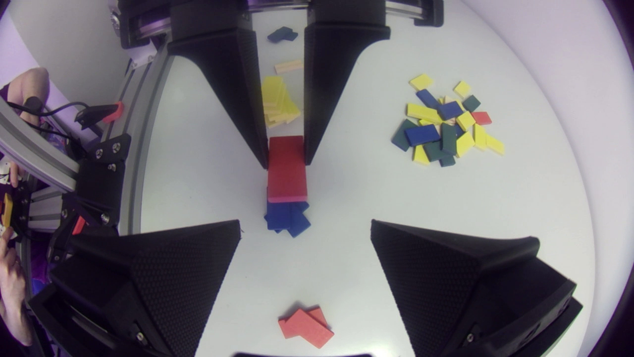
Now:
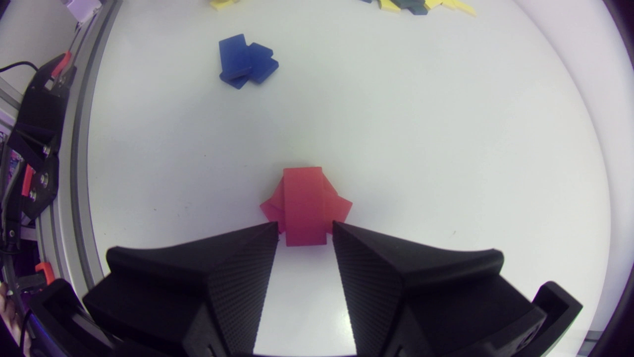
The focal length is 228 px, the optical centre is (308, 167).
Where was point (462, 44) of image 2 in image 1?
[476, 199]
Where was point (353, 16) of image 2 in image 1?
[386, 170]
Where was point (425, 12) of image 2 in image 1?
[453, 162]
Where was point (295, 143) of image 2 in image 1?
[309, 288]
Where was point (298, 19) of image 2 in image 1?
[338, 166]
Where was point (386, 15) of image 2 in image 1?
[417, 167]
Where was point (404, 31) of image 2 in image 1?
[426, 191]
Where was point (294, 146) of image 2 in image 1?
[309, 289]
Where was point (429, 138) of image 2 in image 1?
hidden
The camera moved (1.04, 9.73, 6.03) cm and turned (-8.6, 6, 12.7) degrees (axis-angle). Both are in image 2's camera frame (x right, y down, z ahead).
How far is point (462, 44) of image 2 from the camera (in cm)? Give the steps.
Same point in image 1: (476, 199)
Lens distortion: too large to triangulate
Estimated depth ≈ 17.9 cm
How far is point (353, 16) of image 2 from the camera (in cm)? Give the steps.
Same point in image 1: (386, 170)
Lens distortion: too large to triangulate
Estimated depth ≈ 18.1 cm
